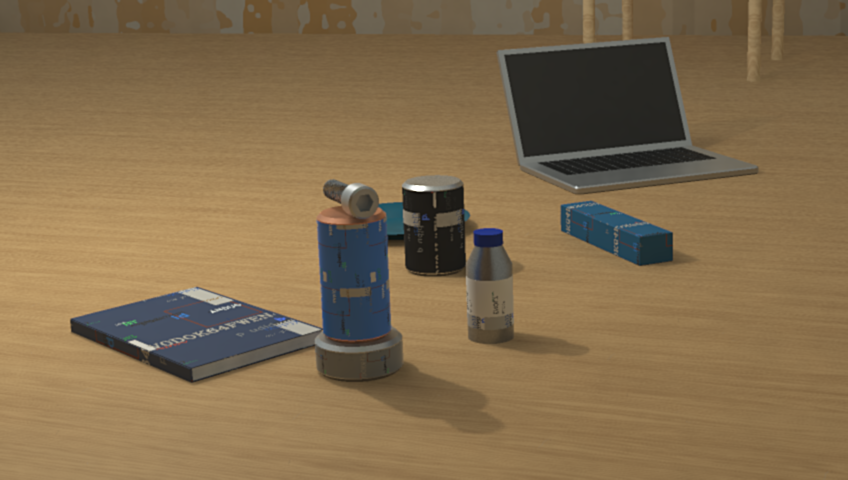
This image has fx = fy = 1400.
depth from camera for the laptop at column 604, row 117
Around 7.6 feet.
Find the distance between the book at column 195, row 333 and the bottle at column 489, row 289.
Around 1.0 feet.
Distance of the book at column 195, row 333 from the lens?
Around 4.7 feet.
